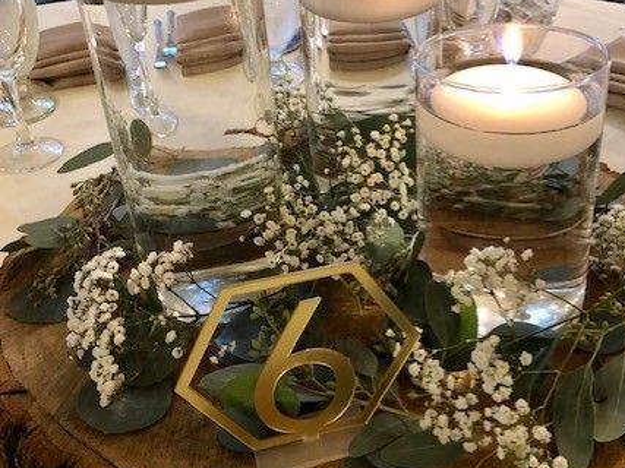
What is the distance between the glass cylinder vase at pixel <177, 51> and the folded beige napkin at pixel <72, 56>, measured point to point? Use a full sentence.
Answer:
Going straight from the glass cylinder vase at pixel <177, 51> to the folded beige napkin at pixel <72, 56> covers 37.7 centimeters.
